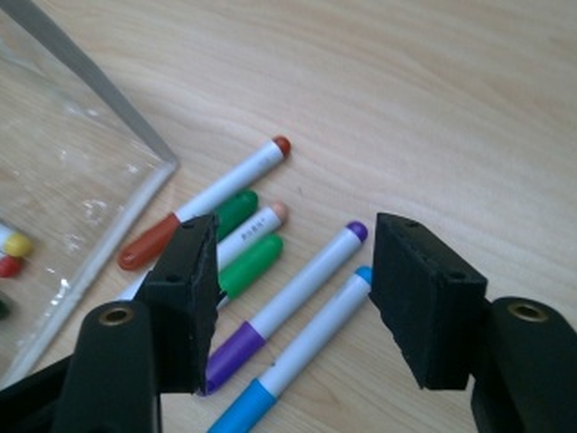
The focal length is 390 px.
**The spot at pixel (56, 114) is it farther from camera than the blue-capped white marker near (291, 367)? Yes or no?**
yes

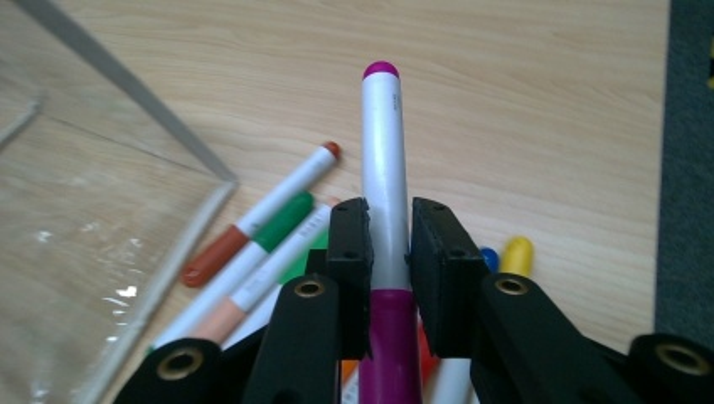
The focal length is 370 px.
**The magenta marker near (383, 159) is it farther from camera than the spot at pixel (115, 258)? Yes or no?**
no

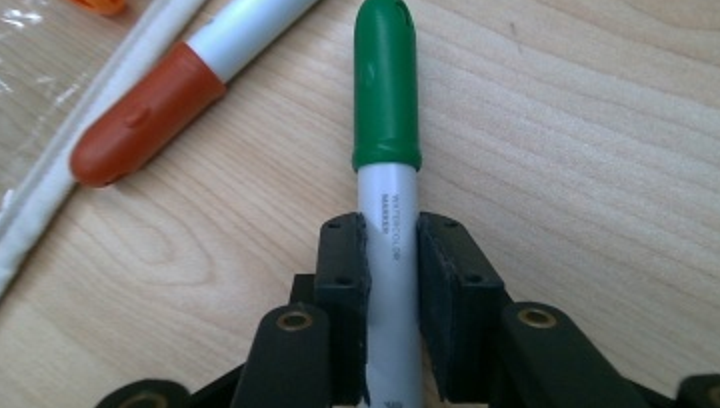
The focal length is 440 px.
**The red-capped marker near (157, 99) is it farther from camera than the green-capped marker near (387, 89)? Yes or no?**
yes

